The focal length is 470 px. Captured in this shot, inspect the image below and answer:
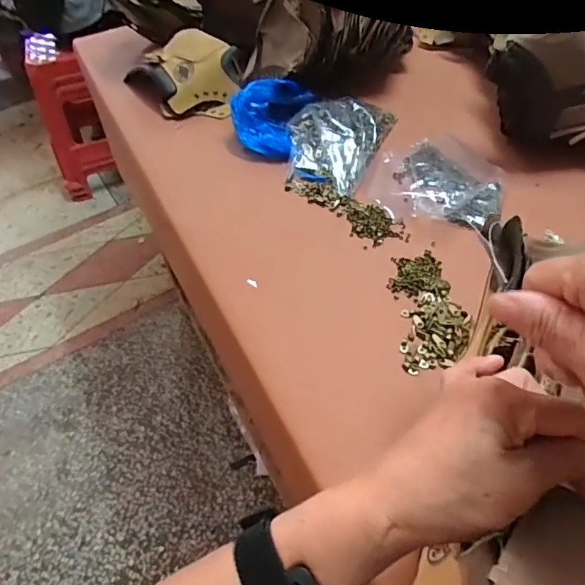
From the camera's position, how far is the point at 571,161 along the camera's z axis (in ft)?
2.33

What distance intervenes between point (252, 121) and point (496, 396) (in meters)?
0.66

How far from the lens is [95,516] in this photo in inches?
47.97

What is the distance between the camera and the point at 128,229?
1.97 m

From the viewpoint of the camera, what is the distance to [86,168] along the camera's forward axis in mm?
2053

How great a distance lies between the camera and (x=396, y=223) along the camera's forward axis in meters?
0.65

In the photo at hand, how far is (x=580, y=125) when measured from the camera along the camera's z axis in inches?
25.71

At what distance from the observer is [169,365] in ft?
4.80

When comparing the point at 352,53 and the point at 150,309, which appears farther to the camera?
the point at 150,309

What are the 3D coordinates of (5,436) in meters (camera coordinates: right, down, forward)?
(-0.871, 0.438, 1.438)

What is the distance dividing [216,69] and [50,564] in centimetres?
121.3

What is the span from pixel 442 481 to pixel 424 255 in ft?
1.42

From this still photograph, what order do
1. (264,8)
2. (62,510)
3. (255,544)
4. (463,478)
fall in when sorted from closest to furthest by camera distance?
(463,478) → (255,544) → (264,8) → (62,510)

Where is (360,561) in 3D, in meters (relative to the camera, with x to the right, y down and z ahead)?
(0.030, 0.119, 0.209)

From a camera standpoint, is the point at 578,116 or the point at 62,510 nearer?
the point at 578,116

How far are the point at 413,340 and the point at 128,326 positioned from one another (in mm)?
1279

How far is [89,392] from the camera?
1461 millimetres

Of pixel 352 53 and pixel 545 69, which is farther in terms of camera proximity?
pixel 352 53

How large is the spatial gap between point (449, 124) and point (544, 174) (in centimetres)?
17.4

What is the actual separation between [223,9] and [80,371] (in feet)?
3.81

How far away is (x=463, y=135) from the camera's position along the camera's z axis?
2.481 ft

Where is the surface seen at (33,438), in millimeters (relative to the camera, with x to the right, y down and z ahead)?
(-765, 431, 1402)

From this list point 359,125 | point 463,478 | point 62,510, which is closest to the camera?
point 463,478
